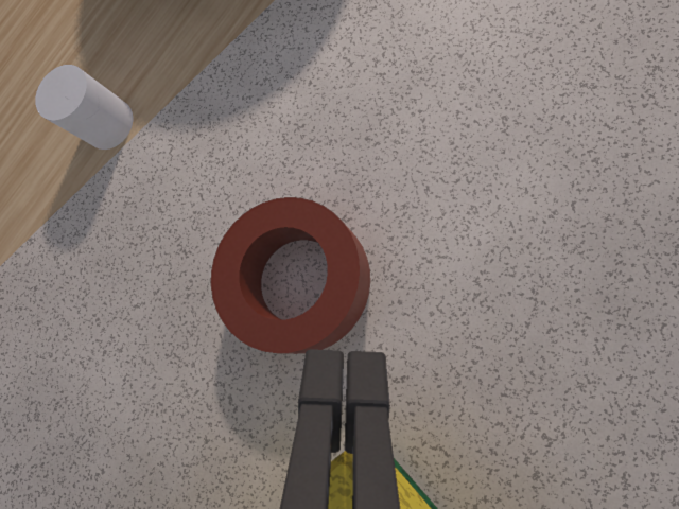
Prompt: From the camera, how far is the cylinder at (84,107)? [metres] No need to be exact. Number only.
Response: 0.19

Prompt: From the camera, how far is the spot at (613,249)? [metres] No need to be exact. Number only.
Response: 0.15

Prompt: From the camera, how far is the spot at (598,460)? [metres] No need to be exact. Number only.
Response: 0.14

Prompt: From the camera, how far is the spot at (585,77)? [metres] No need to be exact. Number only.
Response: 0.17

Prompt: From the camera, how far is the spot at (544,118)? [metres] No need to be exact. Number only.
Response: 0.17

